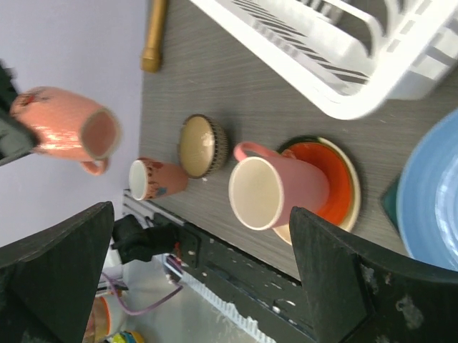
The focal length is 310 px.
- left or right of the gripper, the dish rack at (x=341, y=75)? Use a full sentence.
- The lateral correction needed for the dish rack at (x=341, y=75) is to the right.
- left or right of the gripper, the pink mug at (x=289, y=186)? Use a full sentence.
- The lateral correction needed for the pink mug at (x=289, y=186) is to the right.
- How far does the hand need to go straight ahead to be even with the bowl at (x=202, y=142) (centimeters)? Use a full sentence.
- The axial distance from the jaws to the bowl at (x=202, y=142) is 28.7 cm.
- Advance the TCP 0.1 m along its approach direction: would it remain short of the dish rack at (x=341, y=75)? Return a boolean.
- True
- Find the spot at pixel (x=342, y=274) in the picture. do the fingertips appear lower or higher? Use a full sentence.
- The fingertips are higher in the picture.
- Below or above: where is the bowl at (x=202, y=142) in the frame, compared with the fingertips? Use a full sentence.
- The bowl at (x=202, y=142) appears above the fingertips in the frame.
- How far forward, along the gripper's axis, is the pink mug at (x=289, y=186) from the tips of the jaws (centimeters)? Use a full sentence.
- Moving straight along its axis, the tool tip reaches the level of the pink mug at (x=289, y=186) after 11.1 cm.
